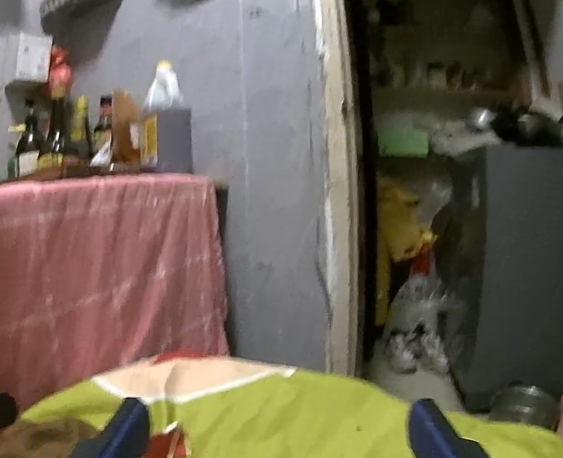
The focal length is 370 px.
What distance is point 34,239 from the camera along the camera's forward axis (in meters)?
0.332

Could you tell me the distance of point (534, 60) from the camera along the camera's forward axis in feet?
4.661

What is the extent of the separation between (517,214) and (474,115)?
3.400ft

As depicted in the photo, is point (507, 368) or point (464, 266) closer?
point (507, 368)

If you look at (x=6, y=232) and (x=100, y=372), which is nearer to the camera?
(x=6, y=232)

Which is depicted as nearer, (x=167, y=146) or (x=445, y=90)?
(x=167, y=146)

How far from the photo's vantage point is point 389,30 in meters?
1.788

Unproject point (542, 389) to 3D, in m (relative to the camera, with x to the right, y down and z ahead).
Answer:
(0.833, 0.455, 0.877)

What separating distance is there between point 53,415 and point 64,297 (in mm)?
138

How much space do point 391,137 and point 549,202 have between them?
0.974 m

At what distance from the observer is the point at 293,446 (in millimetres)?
263

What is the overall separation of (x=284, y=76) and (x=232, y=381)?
58.7cm

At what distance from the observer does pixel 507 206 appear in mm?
900

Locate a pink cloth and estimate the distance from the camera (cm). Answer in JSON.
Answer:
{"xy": [37, 272], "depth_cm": 33.3}

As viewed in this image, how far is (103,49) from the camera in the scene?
0.846 meters

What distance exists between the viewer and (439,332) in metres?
1.436

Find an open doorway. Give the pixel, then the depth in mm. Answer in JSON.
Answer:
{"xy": [460, 200], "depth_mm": 1244}

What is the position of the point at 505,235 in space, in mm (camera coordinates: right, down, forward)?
(623, -7, 909)

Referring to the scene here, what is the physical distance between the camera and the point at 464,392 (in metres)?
1.001

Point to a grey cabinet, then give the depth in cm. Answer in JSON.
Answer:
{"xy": [545, 260], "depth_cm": 87.5}
